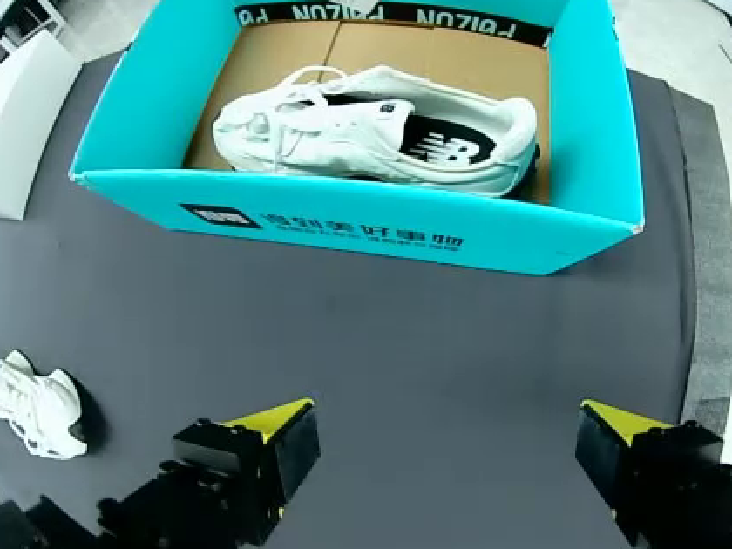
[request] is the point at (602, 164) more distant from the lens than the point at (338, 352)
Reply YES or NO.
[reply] NO.
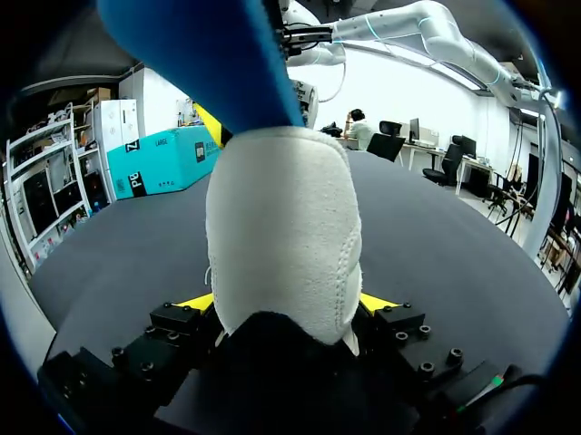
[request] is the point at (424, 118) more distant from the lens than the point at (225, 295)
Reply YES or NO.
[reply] YES.
